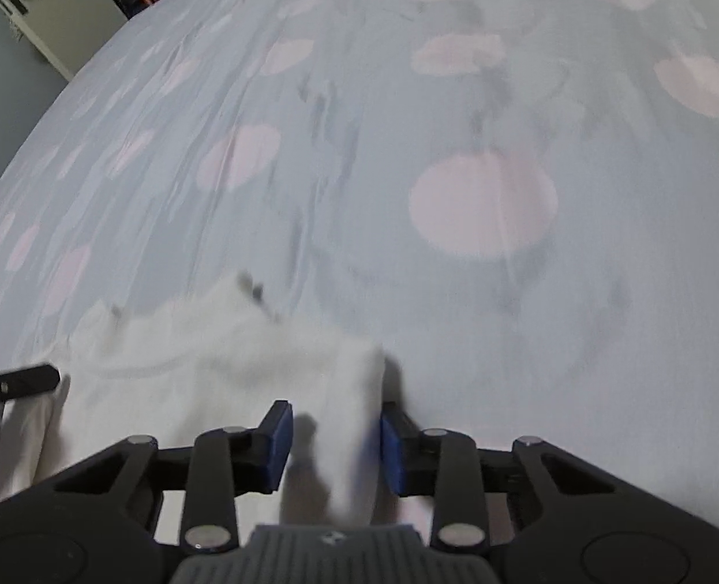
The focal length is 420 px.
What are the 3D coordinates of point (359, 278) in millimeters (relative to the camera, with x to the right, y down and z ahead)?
(0, -6, 204)

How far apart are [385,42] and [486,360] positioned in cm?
28.6

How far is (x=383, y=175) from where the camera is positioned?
234mm

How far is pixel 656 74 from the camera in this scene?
8.03 inches

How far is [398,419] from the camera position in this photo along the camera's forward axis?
127 mm

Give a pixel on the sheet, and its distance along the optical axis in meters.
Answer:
(459, 150), 0.224 meters

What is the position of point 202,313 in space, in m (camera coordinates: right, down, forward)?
(-0.080, 0.010, 0.214)

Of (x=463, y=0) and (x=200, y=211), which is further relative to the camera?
(x=463, y=0)

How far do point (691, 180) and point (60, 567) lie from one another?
0.845ft

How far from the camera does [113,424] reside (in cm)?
19.2

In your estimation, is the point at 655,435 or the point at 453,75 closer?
the point at 655,435

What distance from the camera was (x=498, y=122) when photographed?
226 mm

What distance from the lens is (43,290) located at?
325 mm

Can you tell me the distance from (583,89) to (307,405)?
23.6 centimetres

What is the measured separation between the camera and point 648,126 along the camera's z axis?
0.188 metres

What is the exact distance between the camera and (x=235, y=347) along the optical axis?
182 mm

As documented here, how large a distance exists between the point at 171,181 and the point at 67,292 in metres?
0.129

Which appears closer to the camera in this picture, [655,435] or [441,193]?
[655,435]
